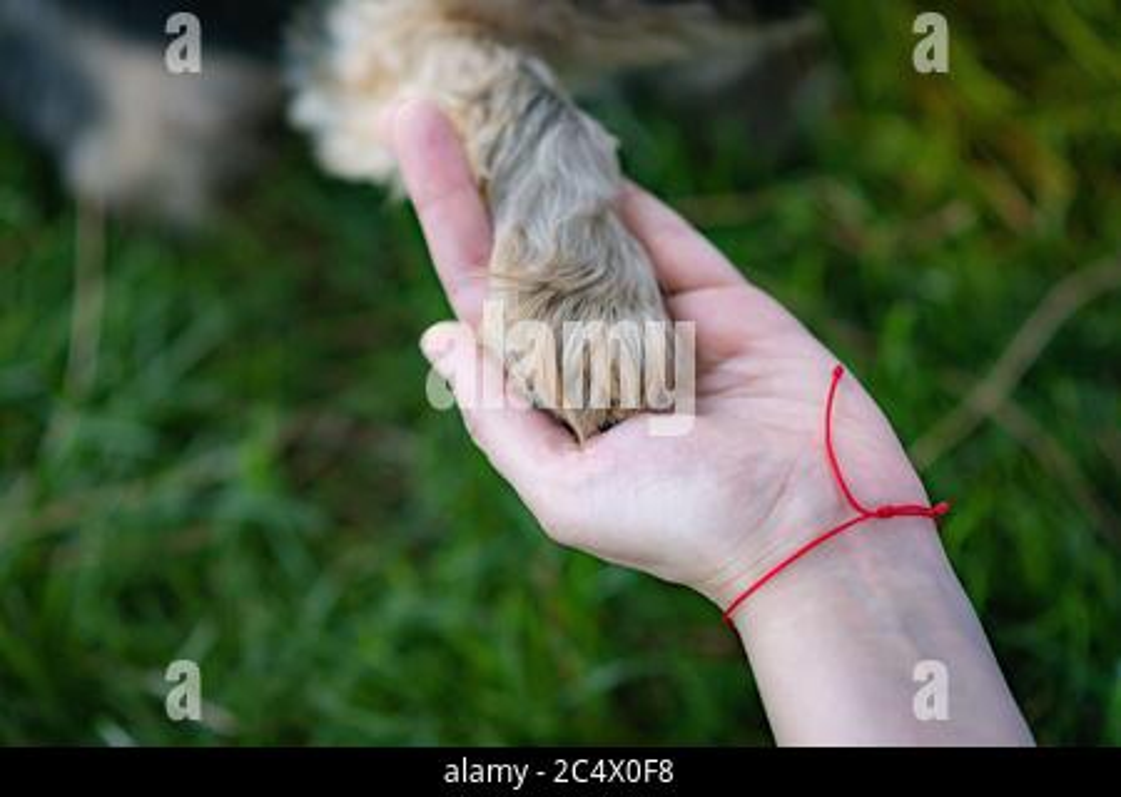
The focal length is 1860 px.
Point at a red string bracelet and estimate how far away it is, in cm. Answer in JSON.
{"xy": [850, 499], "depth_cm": 50.3}
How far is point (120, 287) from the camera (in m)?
0.74
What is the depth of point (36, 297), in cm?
74.2
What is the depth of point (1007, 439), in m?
0.65
